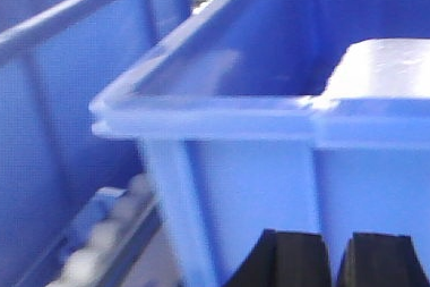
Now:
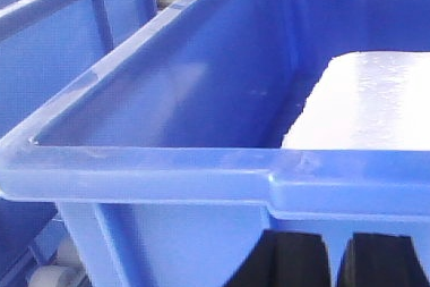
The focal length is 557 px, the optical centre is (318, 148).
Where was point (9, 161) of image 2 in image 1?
[116, 106]
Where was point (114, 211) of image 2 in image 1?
[188, 148]
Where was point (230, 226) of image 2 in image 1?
[280, 159]
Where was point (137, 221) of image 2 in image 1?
[205, 156]
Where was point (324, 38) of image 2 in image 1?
[342, 28]
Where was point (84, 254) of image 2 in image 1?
[162, 183]
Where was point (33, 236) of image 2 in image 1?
[95, 194]
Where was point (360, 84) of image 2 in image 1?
[377, 66]
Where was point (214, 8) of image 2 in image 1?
out of view
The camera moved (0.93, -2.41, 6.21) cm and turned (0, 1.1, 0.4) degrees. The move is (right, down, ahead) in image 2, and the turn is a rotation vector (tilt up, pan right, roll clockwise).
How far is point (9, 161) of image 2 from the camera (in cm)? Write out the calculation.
Match in image 1: (116, 106)
Lens distortion: small
With the camera's turn undone = (116, 106) rotated by (0, -1.1, -0.4) degrees = (104, 107)
Parallax in x = 104 - 9 = 95 px
Pixels from centre = 104 - 318 = -214 px
Depth = (focal length * move right - pixels from centre * move ahead) / parallax = (557 * 0.93 - (-214) * 6.21) / 95 = (518.01 - (-1328.94)) / 95 = 1846.95 / 95 = 19.4 cm
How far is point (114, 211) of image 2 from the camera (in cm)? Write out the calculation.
Match in image 1: (188, 148)
Lens distortion: small
With the camera's turn undone = (188, 148) rotated by (0, -1.1, -0.4) degrees = (177, 149)
Parallax in x = 177 - 114 = 63 px
Pixels from centre = 177 - 318 = -141 px
Depth = (focal length * move right - pixels from centre * move ahead) / parallax = (557 * 0.93 - (-141) * 6.21) / 63 = (518.01 - (-875.61)) / 63 = 1393.62 / 63 = 22.1 cm
